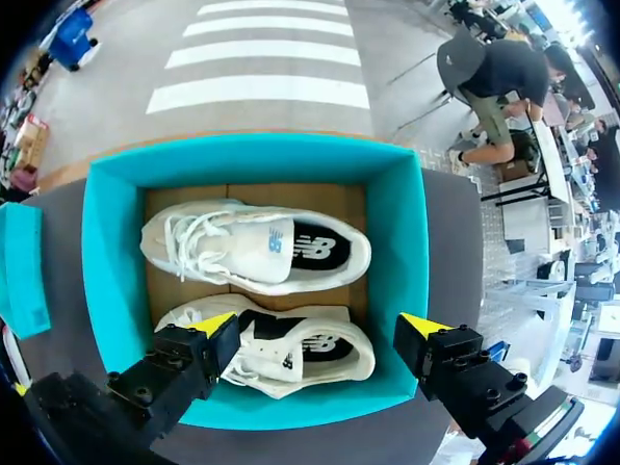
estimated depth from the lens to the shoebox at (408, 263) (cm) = 22.7
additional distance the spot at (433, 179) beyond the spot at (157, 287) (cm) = 10.5
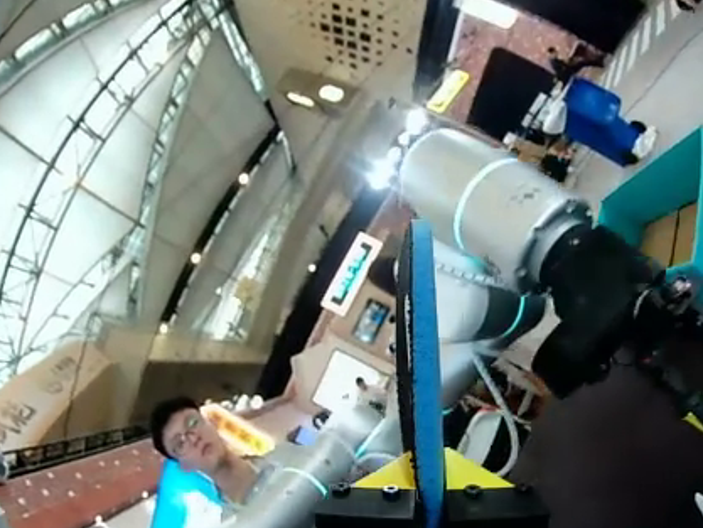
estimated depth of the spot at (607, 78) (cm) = 417.3
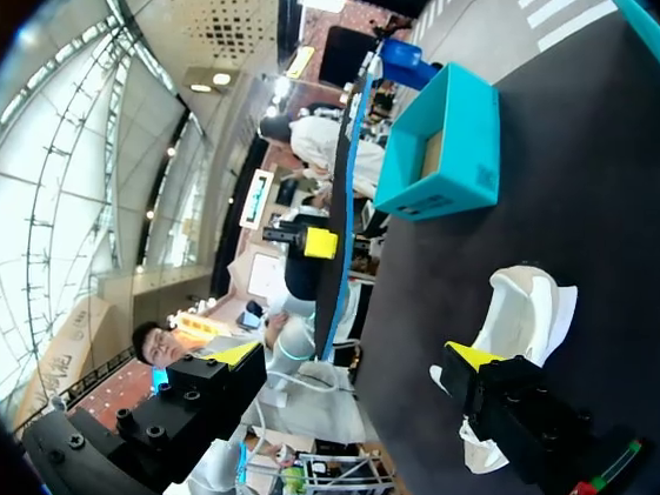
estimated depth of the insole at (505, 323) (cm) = 23.8
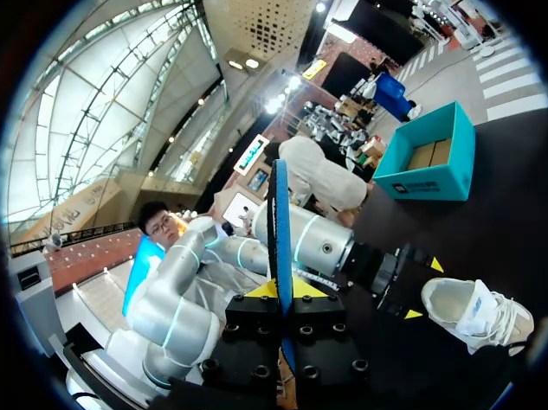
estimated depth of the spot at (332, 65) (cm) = 472.4
